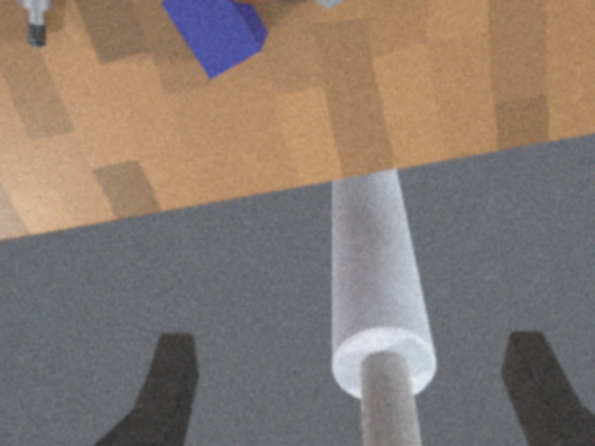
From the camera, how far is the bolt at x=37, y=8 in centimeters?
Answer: ~38 centimetres
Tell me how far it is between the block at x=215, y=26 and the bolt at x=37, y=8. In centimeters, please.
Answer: ~12 centimetres
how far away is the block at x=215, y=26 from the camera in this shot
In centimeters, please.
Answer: ~35 centimetres
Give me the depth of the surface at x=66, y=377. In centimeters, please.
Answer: ~151 centimetres
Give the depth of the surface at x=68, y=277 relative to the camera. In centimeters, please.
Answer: ~134 centimetres
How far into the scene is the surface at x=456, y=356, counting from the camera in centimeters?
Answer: ~141 centimetres
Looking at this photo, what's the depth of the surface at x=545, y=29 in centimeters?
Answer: ~39 centimetres
